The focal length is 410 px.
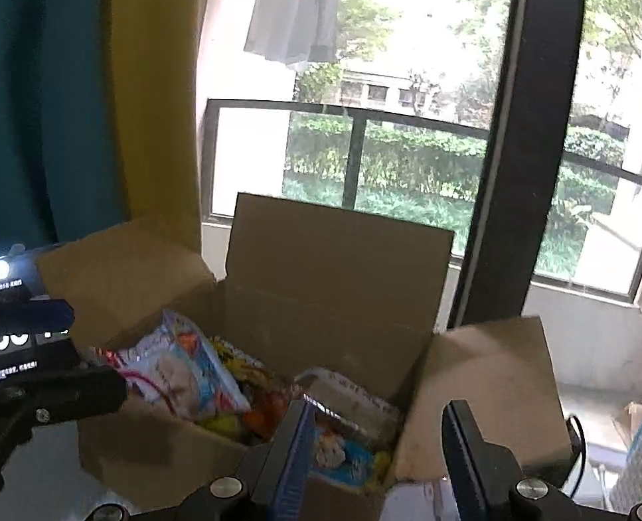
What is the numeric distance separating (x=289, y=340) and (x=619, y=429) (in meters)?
1.77

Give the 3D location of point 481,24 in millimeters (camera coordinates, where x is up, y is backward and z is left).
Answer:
(1060, -1481, -653)

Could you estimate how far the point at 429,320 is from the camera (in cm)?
42.7

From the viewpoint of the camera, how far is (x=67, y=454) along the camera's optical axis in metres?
0.34

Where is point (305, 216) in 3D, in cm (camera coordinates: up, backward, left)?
(5.0, -46.8, 1.9)

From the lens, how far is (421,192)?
1809mm

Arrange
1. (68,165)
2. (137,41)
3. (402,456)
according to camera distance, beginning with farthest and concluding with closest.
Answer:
(68,165) → (137,41) → (402,456)

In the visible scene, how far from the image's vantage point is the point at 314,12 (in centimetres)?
98.8

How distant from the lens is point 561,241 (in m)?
1.75

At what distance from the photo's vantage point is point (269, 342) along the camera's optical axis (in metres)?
0.50

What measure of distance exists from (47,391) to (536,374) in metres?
0.31

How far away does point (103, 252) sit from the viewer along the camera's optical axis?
39.1 centimetres

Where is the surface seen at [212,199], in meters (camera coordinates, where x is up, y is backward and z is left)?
(0.328, -2.110, 0.580)

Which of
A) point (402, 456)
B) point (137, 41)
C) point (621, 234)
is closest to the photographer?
point (402, 456)

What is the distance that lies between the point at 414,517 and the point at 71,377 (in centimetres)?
33.7

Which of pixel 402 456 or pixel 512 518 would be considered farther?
pixel 402 456

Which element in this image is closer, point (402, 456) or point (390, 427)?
point (402, 456)

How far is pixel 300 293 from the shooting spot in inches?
18.68

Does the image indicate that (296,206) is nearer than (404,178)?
Yes

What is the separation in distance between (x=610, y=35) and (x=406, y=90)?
109.8 centimetres

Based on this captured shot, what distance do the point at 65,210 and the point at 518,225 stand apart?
51.7cm

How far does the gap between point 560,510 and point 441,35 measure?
188.4 centimetres

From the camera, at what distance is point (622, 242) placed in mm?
1628
